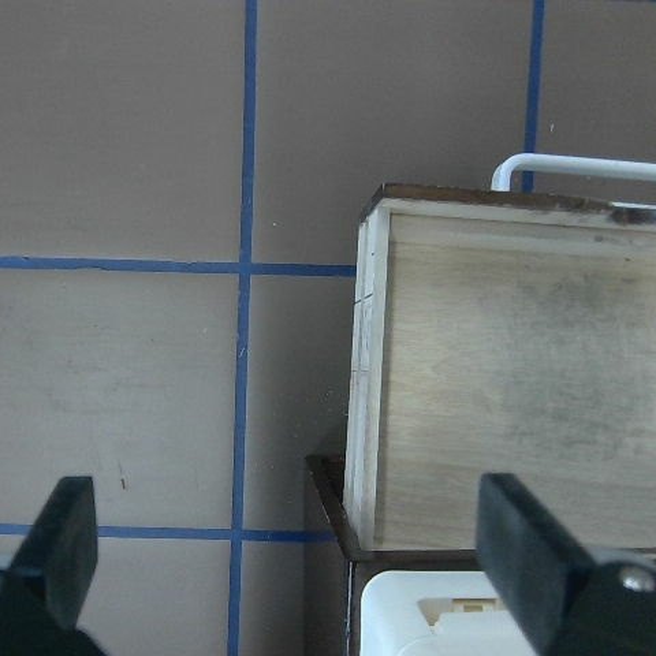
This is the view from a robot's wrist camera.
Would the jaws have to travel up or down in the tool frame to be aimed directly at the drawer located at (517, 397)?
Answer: The gripper should go down.
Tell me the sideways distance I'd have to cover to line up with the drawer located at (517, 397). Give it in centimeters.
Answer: Approximately 17.3 cm to the right.
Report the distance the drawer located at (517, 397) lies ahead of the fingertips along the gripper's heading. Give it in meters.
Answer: 0.277 m more.
